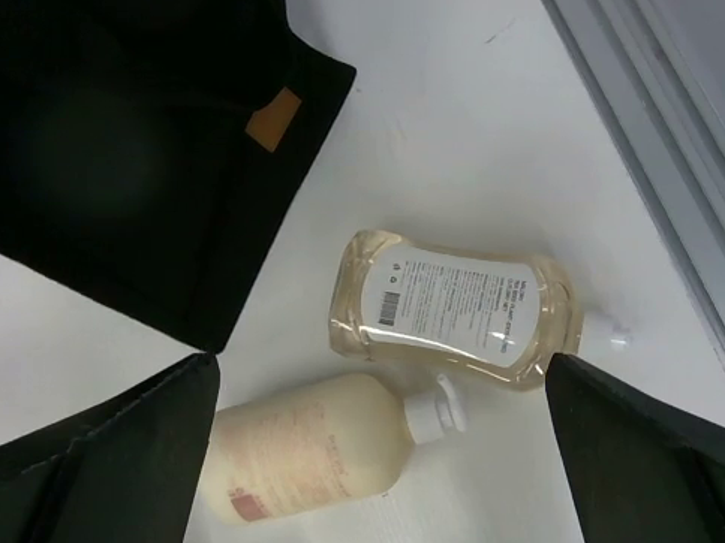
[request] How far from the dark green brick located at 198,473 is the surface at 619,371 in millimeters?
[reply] This image doesn't seem to have a dark green brick in it.
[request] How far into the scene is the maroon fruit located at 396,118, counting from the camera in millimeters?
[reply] There isn't a maroon fruit in this view.
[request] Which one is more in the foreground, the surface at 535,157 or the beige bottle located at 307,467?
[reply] The beige bottle located at 307,467, it seems.
